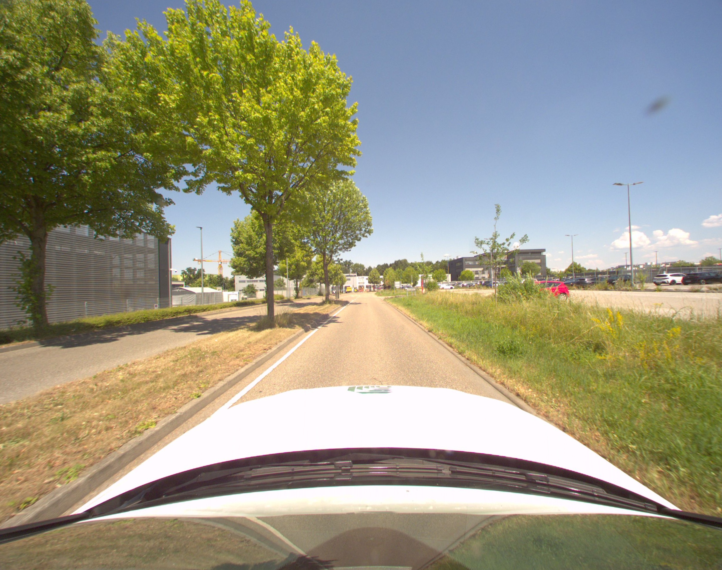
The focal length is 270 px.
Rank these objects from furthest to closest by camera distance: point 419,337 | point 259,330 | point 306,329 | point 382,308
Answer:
point 382,308 → point 306,329 → point 259,330 → point 419,337

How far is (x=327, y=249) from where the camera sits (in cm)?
2008

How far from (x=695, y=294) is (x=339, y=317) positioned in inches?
949

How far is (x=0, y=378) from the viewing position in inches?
185

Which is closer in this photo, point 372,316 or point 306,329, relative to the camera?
point 306,329

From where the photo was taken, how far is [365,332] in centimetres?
889

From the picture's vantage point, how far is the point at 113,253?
886 inches

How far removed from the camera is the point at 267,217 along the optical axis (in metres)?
9.23

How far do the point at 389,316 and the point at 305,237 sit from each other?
829 centimetres

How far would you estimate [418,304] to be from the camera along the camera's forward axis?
62.2 ft

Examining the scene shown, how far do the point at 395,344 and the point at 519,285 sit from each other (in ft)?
36.1

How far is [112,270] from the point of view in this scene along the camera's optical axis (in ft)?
73.5

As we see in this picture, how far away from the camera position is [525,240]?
11.7 meters

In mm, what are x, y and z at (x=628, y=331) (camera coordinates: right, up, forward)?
(5423, -978, 5583)

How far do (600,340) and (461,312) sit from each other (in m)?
6.98

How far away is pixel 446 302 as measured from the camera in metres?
15.8

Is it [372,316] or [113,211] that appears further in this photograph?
[372,316]

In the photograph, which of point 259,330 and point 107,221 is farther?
point 107,221

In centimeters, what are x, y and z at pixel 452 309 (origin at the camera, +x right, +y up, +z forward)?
(412, -125, 1282)

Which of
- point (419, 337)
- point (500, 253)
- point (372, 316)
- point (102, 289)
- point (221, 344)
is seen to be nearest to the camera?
point (221, 344)

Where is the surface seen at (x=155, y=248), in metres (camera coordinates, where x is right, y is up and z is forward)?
(-21.01, 3.47, 26.99)

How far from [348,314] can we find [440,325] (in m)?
7.36

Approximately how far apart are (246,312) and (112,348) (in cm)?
1026
